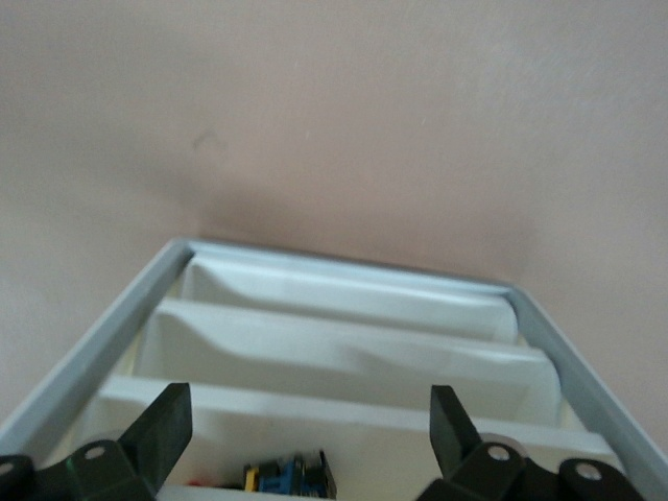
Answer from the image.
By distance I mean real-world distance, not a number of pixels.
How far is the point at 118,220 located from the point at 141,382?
Approx. 17.9 centimetres
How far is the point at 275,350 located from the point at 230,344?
Approx. 2.8 centimetres
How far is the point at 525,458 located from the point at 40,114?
Approx. 35.2 centimetres
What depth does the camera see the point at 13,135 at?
Approx. 29.3 centimetres
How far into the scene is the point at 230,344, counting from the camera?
Approx. 25.3 centimetres
